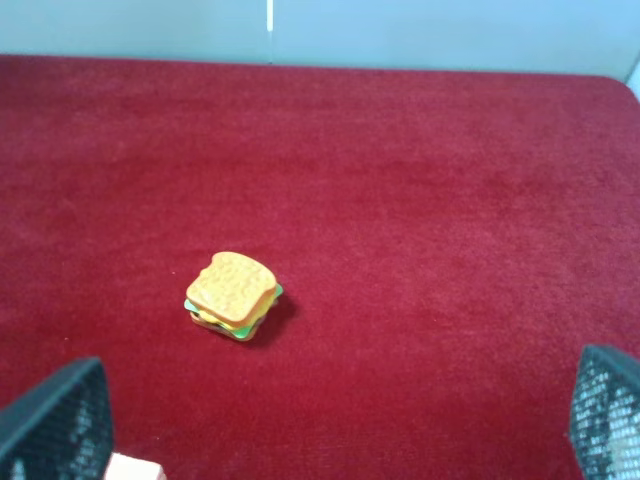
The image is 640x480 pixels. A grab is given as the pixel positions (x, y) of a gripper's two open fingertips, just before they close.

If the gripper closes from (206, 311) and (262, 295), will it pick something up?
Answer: No

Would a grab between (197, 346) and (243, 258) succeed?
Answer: Yes

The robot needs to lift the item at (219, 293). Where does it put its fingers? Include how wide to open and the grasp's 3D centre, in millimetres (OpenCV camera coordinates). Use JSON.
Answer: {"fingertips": [[188, 282], [279, 324]], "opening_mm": 77, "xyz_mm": [-62, 43, 437]}

